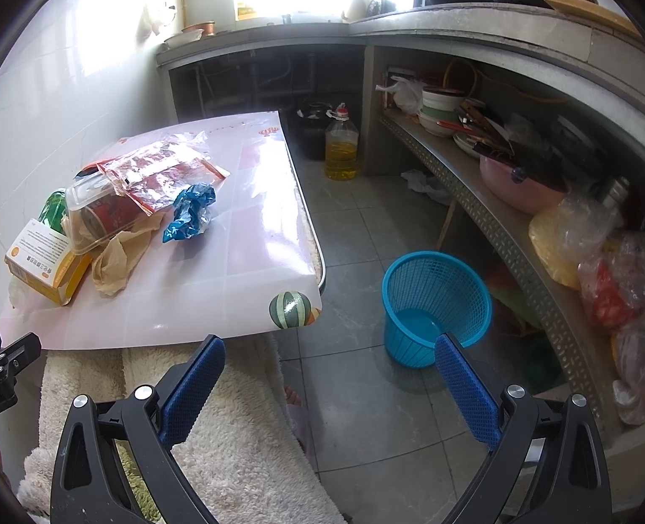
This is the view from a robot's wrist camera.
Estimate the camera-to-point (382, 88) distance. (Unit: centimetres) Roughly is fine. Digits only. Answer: 82
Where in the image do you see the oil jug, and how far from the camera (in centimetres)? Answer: (342, 148), 109 centimeters
